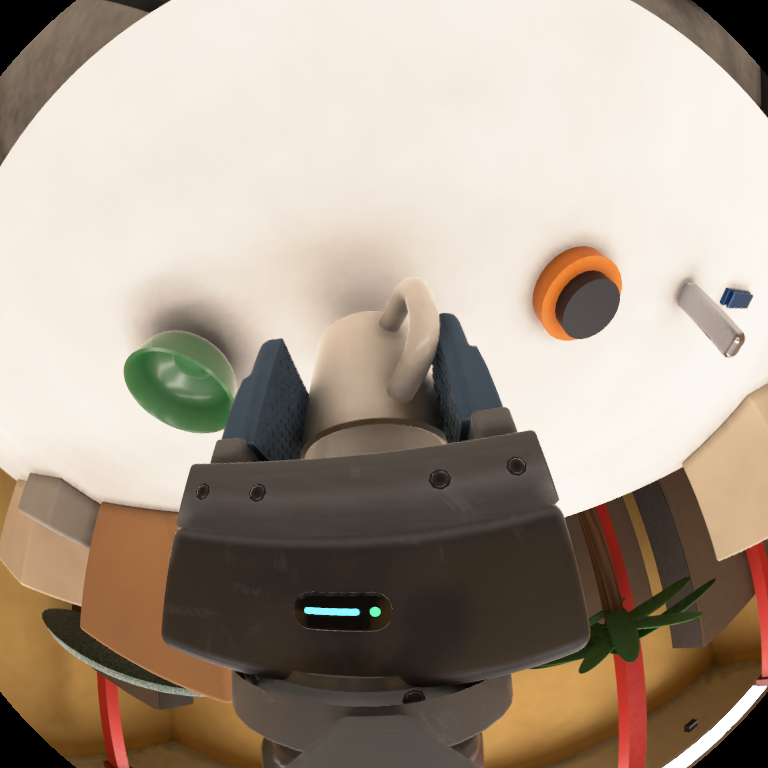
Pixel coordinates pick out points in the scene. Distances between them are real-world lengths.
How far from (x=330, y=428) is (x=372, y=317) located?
2.67 inches

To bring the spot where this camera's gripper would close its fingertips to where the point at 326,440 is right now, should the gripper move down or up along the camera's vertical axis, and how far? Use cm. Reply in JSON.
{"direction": "down", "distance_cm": 4.2}

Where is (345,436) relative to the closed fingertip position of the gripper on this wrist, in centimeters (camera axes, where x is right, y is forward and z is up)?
(-1.3, 4.0, -4.2)

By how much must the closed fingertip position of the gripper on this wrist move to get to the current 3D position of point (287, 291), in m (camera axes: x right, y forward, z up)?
(-0.056, 0.055, 0.051)

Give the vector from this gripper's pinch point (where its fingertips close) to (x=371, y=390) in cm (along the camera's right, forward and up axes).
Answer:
(0.5, -1.4, -1.4)

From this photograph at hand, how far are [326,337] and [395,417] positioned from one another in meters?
0.070

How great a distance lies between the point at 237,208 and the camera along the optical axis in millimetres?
138

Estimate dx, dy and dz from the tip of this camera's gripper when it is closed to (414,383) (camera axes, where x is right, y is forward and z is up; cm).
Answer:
(2.0, -2.5, -1.1)

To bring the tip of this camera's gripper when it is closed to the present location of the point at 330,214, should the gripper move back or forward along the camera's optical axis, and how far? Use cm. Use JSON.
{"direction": "forward", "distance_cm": 2.0}

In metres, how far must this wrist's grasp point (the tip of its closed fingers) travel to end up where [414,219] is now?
0.094

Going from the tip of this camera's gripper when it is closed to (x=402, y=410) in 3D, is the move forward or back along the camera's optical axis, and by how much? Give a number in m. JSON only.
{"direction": "back", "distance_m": 0.019}

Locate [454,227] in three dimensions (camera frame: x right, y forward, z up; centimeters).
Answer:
(4.3, 16.1, 9.6)

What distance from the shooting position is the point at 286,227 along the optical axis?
153 mm

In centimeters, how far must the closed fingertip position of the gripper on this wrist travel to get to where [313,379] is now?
3.0

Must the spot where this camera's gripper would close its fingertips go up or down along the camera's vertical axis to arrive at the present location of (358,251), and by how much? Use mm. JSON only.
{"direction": "up", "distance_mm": 70}

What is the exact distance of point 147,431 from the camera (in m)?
0.296

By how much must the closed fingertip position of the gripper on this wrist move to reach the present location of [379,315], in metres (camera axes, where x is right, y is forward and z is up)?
(0.007, 0.023, 0.025)

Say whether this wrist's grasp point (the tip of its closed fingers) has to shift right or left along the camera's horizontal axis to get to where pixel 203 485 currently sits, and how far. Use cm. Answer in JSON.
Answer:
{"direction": "left", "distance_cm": 3.9}

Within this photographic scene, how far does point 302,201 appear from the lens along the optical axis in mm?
142

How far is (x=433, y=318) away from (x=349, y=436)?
0.098 metres
